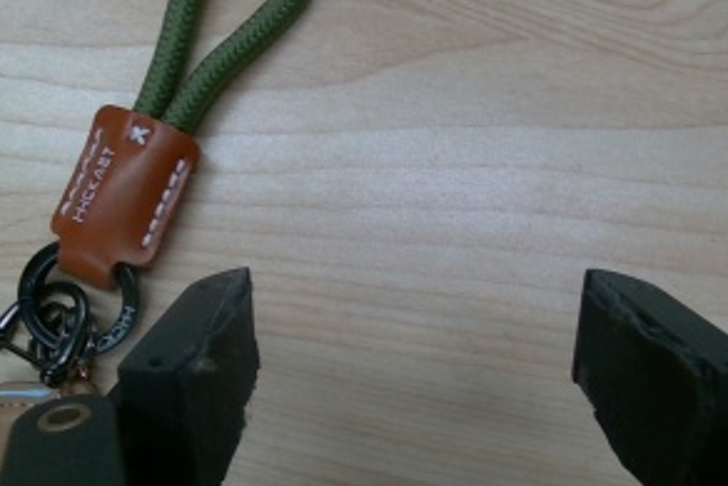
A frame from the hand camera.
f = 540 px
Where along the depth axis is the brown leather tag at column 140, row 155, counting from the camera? 12.0 centimetres
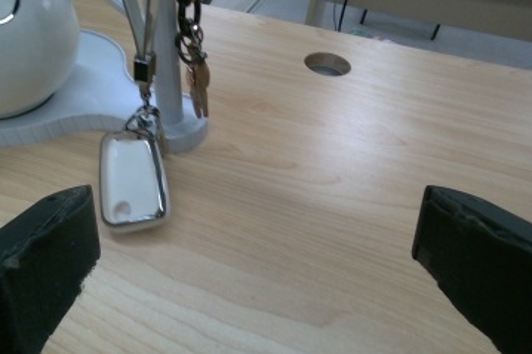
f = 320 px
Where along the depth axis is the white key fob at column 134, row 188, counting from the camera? 19.5 centimetres
